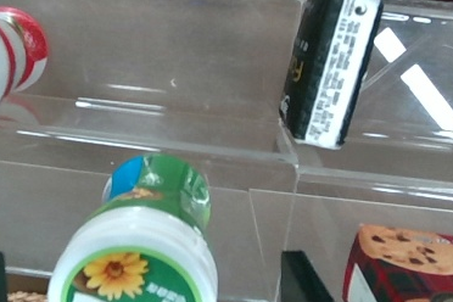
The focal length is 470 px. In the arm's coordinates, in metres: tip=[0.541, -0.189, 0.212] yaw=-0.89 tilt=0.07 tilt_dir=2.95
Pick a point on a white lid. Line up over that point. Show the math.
White lid: at (133, 292)
Where the gripper would land: (145, 256)
Error right in the image ≈ -0.003 m
Error up in the image ≈ -0.007 m
Image right, in the arm's axes = (cos(yaw), sin(yaw)) = (cos(-0.89), sin(-0.89)) = (0.629, -0.777)
Image up, in the arm's axes = (-sin(yaw), cos(yaw)) = (0.777, 0.629)
Move = error right × image right + error up × image up = -0.003 × (0.629, -0.777) + (-0.007) × (0.777, 0.629) = (-0.007, -0.002) m
Target = tip + move = (0.541, -0.189) + (-0.007, -0.002) = (0.534, -0.191) m
Length of the move = √((-0.007)² + (-0.002)²) = 0.007 m
Lined up before moving (within 0.02 m)? 0.007 < 0.02, so yes
